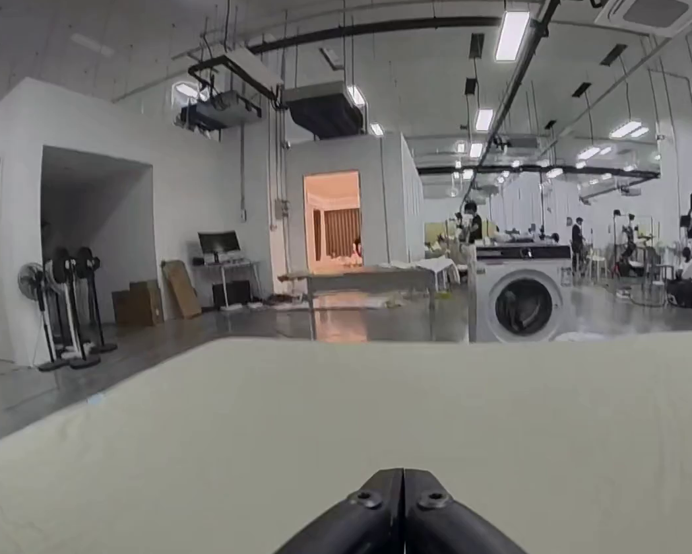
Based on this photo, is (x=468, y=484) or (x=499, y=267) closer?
(x=468, y=484)

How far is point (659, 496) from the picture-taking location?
262mm

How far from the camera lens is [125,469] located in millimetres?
439

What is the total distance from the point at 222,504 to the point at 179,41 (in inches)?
325.55

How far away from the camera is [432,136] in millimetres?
9004

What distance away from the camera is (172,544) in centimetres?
29.9

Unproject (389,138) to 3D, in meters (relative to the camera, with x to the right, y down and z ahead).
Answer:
(0.790, -2.716, 7.016)

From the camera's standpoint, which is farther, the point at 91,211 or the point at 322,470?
the point at 91,211

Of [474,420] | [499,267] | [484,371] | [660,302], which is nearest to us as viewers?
[474,420]

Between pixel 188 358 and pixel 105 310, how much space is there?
5.644 metres

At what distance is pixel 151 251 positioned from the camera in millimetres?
5172

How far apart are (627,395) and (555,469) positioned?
0.301 metres

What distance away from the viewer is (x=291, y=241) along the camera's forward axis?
750.5 cm

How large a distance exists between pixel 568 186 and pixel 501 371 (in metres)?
8.227

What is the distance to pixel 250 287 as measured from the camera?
21.084 feet

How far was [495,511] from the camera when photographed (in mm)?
319

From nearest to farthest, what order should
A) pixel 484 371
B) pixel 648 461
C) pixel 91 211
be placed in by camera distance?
pixel 648 461 < pixel 484 371 < pixel 91 211

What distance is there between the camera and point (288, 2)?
17.799 feet

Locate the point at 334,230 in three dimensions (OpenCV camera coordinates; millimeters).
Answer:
(-248, -982, 7934)

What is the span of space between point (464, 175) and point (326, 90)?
3.877 m

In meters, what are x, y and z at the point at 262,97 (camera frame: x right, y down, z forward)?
(-1.694, -3.456, 6.680)

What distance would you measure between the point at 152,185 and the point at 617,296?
7.197 m
